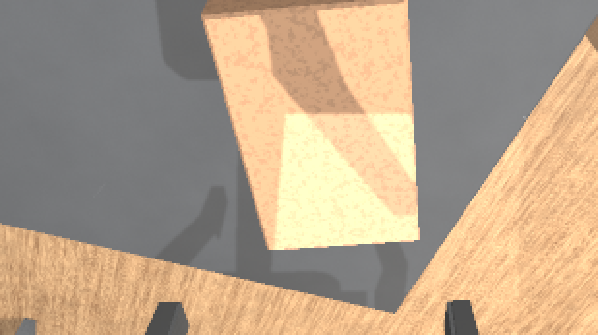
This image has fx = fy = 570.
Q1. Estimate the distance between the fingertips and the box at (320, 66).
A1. 6.0 cm

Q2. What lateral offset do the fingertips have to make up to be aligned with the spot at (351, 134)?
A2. 0.9 cm right

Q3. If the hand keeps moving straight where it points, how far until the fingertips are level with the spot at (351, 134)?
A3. 1.8 cm

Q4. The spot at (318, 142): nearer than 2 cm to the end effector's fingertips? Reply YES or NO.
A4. NO

